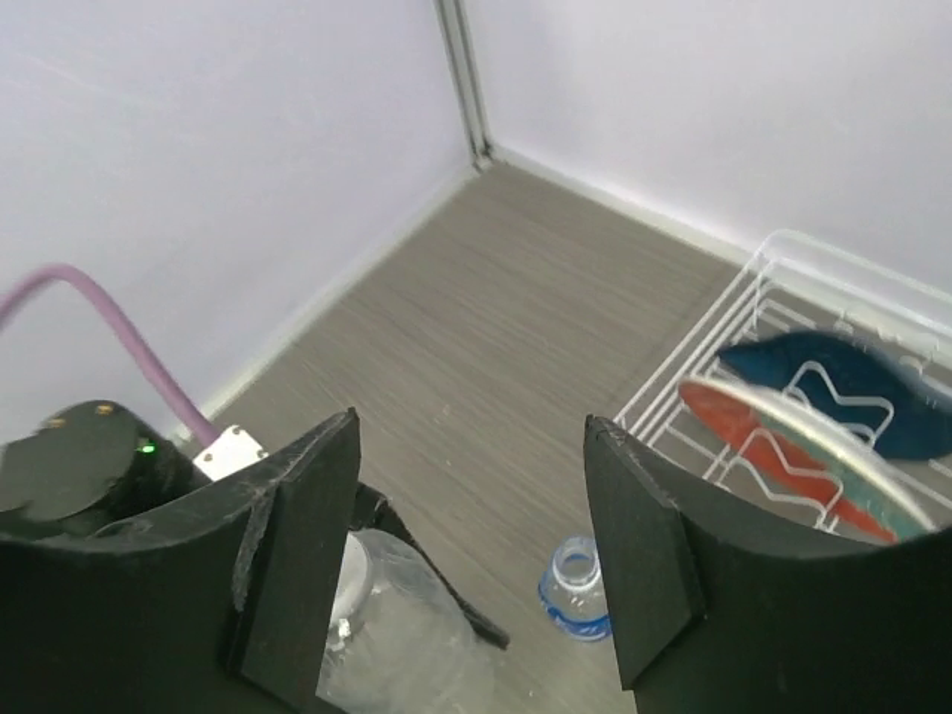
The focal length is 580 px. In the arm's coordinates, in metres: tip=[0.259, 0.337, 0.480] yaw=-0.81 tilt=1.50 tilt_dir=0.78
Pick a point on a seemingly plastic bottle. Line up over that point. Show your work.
Seemingly plastic bottle: pixel (570, 586)
Going straight down, the gripper lands at: (571, 671)
Offset right in the image ≈ 0.013 m
Offset up in the image ≈ 0.026 m
Image right, in the arm's axes = (cos(yaw), sin(yaw)) = (cos(-0.81), sin(-0.81)) = (0.689, -0.724)
Image up, in the arm's axes = (-sin(yaw), cos(yaw)) = (0.724, 0.689)
Move = offset right × image right + offset up × image up = 0.013 × (0.689, -0.724) + 0.026 × (0.724, 0.689) = (0.028, 0.009) m
Target = tip + move = (0.259, 0.337) + (0.028, 0.009) = (0.287, 0.346) m
Distance to move = √(0.028² + 0.009²) = 0.029 m
Lined up already (within 0.02 m)? 0.029 ≥ 0.02, so no
